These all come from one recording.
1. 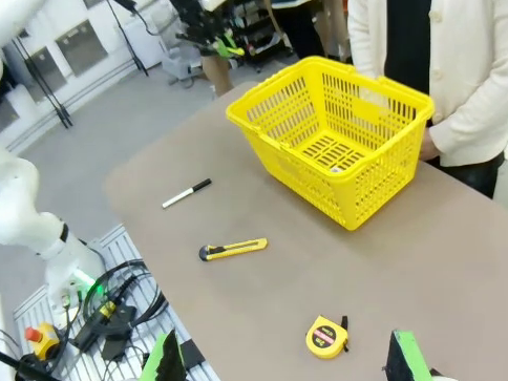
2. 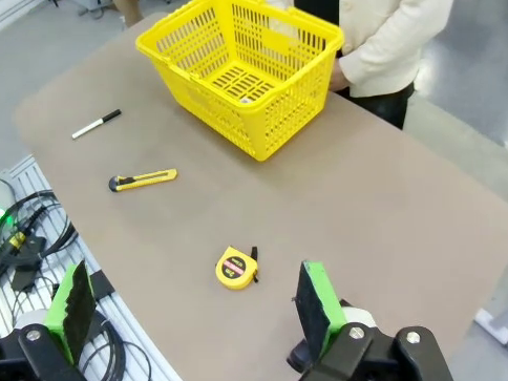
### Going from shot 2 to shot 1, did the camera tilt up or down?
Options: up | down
up

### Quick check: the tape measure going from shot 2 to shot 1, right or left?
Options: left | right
right

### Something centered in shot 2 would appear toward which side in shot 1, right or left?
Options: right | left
right

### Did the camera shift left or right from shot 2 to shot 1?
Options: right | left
left

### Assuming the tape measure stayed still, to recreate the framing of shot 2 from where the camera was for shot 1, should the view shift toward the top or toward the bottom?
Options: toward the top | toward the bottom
toward the bottom

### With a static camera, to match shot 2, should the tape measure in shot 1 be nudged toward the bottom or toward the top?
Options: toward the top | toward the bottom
toward the top

